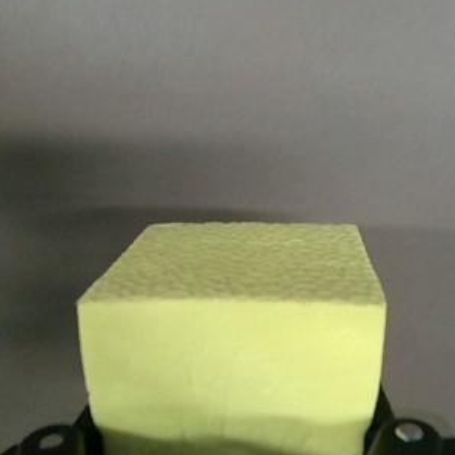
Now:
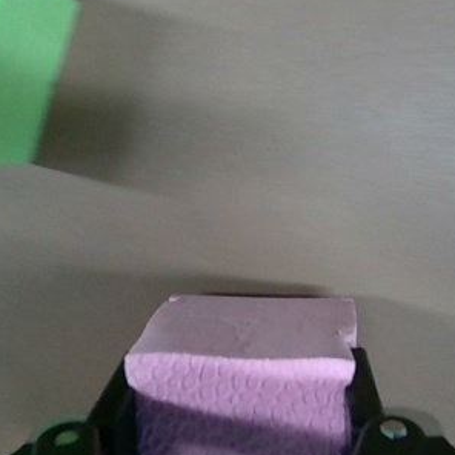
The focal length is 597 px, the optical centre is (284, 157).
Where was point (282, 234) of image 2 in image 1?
out of view
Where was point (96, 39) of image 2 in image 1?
out of view
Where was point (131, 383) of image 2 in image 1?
on the gripper
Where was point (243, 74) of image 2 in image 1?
out of view
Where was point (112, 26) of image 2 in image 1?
out of view
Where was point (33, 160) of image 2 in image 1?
out of view
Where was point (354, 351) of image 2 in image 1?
on the gripper
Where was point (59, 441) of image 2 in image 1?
on the gripper
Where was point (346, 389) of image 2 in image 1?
on the gripper
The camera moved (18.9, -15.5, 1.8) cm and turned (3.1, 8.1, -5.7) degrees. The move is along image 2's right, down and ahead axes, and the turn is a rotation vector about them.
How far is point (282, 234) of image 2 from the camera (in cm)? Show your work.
Match in image 1: out of view, so can't triangulate
Estimated depth ≈ 21.0 cm
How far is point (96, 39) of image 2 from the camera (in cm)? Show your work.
Match in image 1: out of view, so can't triangulate
Estimated depth ≈ 20.6 cm
